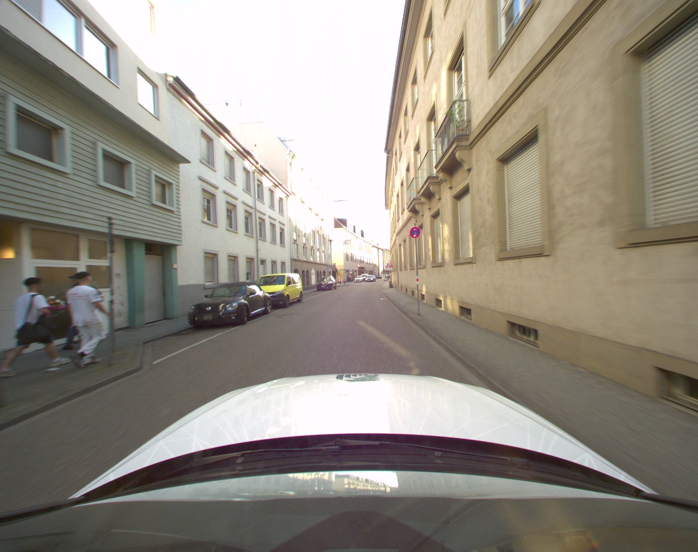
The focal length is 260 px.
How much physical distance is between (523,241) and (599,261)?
6.38ft

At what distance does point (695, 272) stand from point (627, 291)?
0.68 metres

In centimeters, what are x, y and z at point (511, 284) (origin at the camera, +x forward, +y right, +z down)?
(553, 333, 20)

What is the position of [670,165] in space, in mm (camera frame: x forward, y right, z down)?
(2804, 3404, -1155)

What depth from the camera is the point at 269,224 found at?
21311 mm

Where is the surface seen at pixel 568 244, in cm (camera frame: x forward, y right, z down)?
(398, 328, -45)

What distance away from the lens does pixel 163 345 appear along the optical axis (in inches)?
264

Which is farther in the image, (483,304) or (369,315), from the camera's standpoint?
(369,315)

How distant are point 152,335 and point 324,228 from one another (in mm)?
36247

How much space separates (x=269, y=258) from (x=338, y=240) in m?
39.1

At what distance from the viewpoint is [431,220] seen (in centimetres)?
1150

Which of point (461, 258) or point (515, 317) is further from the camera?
point (461, 258)

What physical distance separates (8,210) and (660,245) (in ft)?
35.3

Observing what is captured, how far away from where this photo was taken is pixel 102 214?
24.3 ft

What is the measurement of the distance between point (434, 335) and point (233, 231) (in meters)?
13.5

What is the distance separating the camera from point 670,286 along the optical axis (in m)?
2.71

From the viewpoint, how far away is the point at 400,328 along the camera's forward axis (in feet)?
25.1

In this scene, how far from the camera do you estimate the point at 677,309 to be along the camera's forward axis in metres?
2.66

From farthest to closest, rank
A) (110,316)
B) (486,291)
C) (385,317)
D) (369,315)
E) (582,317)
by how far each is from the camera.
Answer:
(369,315)
(385,317)
(486,291)
(110,316)
(582,317)

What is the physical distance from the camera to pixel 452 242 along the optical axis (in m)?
8.89

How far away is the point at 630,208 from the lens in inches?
122

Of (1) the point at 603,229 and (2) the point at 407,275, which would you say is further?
(2) the point at 407,275

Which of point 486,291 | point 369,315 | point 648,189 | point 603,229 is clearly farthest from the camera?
point 369,315
